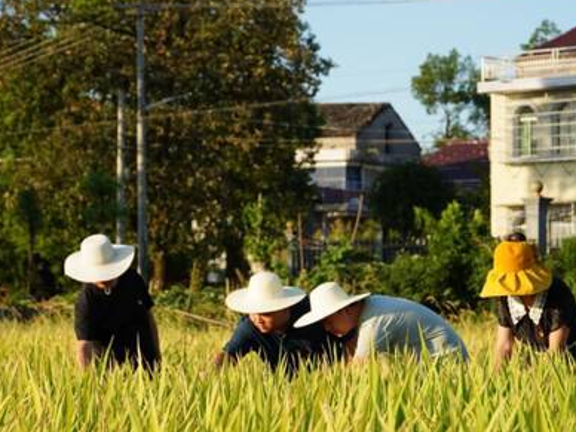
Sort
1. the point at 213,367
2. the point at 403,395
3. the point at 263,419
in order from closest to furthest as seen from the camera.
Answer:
the point at 263,419, the point at 403,395, the point at 213,367

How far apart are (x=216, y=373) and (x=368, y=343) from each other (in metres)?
1.35

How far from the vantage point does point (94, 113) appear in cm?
3896

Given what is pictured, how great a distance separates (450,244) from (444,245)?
9cm

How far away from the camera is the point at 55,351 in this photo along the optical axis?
10.1 meters

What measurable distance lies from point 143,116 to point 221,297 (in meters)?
13.5

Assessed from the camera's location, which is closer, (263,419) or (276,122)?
(263,419)

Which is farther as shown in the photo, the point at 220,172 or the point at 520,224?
the point at 220,172

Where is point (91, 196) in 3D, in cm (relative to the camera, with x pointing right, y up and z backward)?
(-385, 38, -3281)

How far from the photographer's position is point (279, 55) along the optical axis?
39.2m

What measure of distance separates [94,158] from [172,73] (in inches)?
105

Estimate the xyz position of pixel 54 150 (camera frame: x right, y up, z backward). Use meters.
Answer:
(-5.41, 1.51, -38.81)

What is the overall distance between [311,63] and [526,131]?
5.94m

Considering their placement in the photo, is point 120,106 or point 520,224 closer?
point 520,224

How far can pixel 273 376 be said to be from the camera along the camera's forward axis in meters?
6.35

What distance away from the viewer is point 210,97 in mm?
38640

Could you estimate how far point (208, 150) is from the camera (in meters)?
38.1

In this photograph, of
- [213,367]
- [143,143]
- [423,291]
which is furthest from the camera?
[143,143]

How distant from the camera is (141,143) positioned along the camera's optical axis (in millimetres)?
35368

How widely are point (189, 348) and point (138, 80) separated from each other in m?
23.4

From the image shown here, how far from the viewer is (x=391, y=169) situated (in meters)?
53.9

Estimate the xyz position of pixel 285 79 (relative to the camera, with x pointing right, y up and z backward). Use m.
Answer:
(-0.05, 3.18, -38.99)

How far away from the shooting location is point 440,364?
6891 mm
